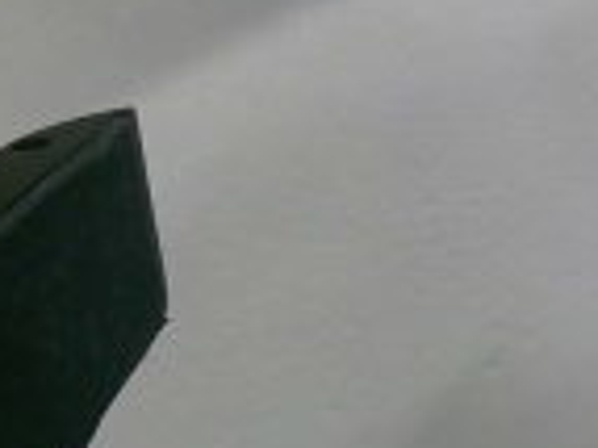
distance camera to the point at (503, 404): 14 centimetres
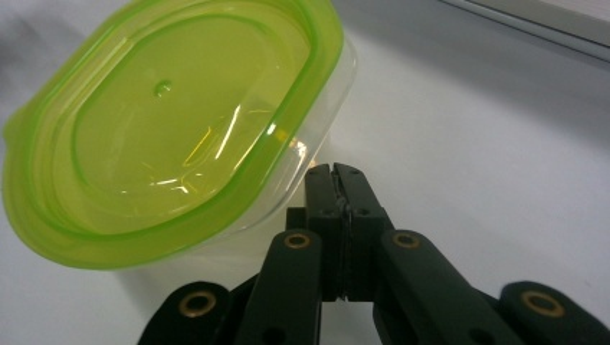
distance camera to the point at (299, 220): 9 centimetres
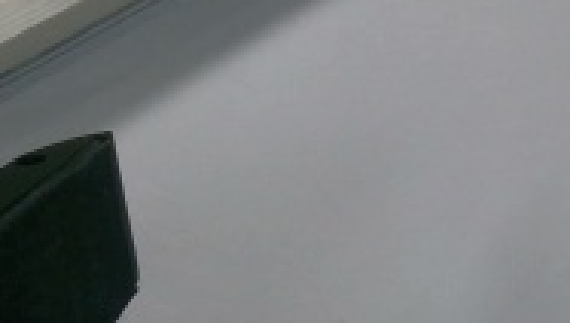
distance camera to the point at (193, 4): 24 centimetres
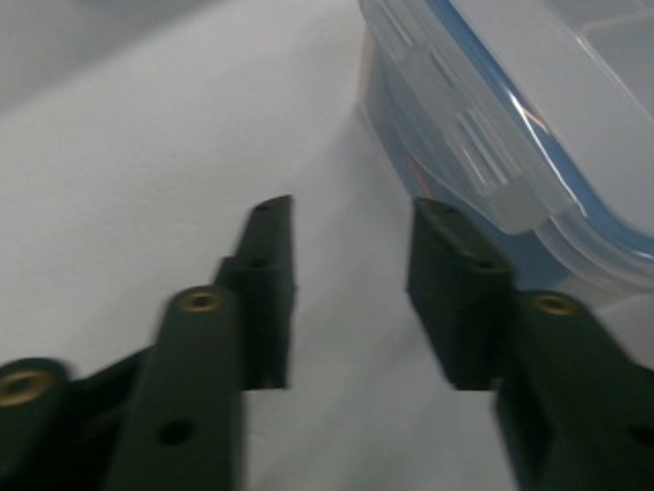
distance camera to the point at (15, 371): 6 centimetres
